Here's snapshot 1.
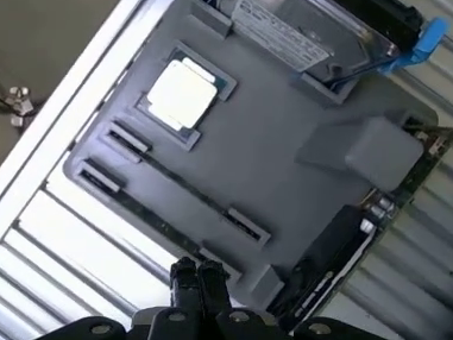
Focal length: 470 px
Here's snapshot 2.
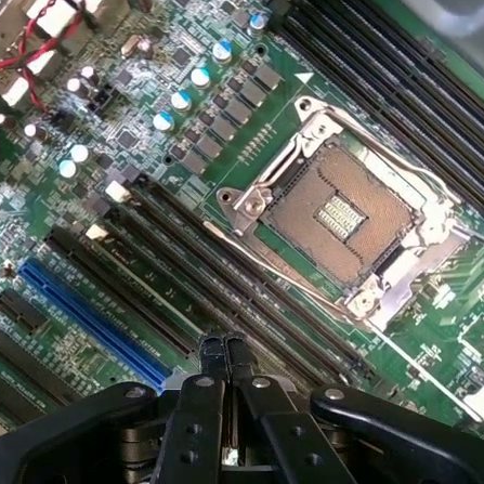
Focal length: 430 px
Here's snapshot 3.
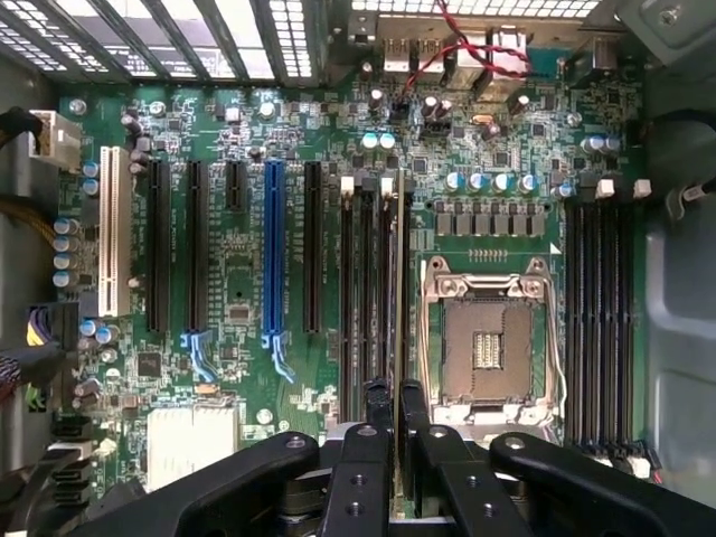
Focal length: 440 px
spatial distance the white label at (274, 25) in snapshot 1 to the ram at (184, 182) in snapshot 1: 0.14 m.
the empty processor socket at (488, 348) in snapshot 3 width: 0.05 m.
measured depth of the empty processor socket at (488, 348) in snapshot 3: 0.24 m.
